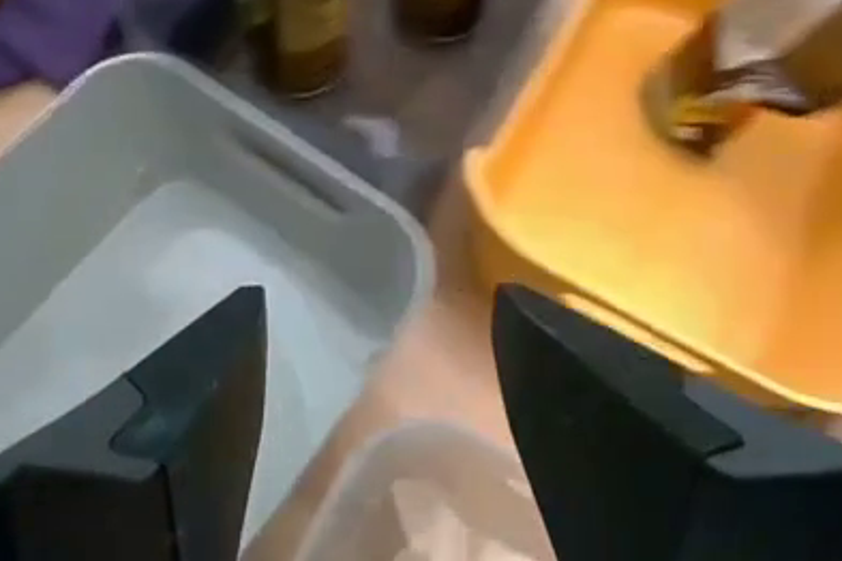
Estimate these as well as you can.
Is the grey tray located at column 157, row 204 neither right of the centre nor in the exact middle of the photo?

Yes

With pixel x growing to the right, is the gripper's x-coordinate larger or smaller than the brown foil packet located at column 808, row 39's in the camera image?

Smaller

